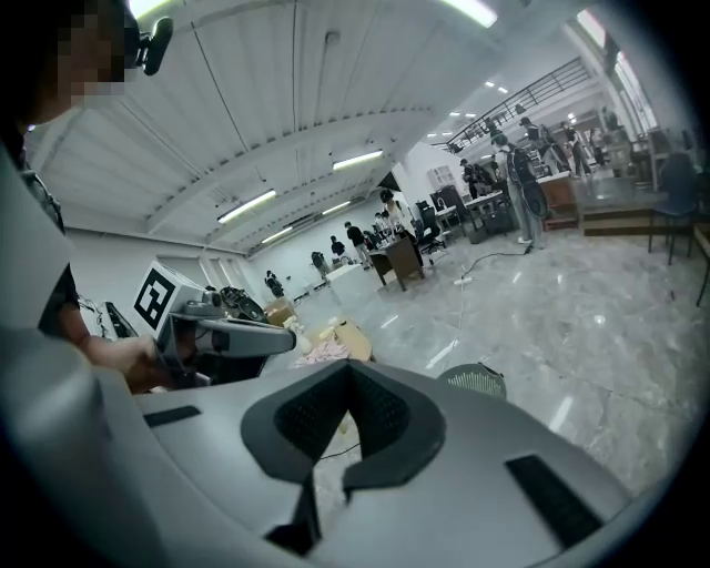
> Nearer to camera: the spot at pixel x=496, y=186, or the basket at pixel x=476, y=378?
The basket at pixel x=476, y=378
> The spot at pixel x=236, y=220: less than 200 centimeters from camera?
No
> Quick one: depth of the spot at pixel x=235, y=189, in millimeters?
Approx. 2432 millimeters
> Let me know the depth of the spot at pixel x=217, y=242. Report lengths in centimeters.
Approx. 373.0 centimeters
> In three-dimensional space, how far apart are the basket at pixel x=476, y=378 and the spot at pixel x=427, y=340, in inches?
Approx. 29.2 inches
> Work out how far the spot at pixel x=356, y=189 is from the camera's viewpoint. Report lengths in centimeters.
Approx. 460.6 centimeters
